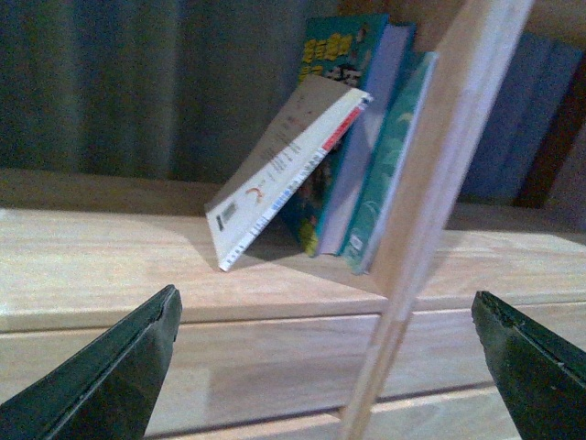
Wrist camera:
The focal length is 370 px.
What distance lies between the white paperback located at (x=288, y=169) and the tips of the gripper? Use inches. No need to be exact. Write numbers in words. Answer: Ten inches.
